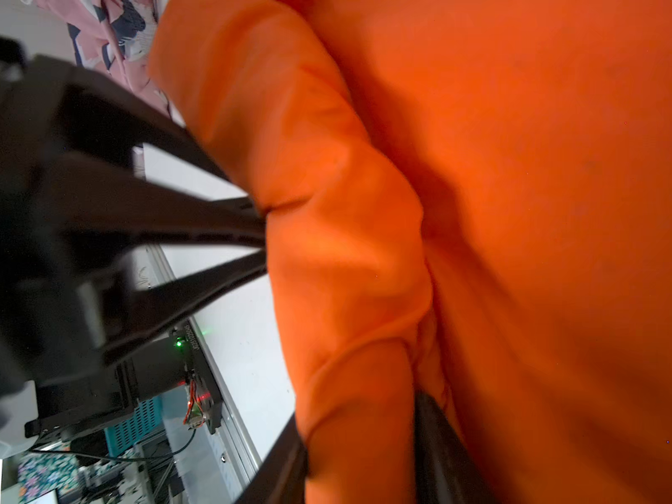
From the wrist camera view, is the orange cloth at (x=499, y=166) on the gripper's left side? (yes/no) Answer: no
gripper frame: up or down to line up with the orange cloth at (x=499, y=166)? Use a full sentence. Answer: For pointing at the orange cloth at (x=499, y=166), the required vertical shift in the gripper frame is up.
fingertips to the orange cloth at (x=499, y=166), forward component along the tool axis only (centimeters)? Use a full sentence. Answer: Along the gripper's pointing direction, the orange cloth at (x=499, y=166) lies ahead of the fingertips by 1.3 centimeters.
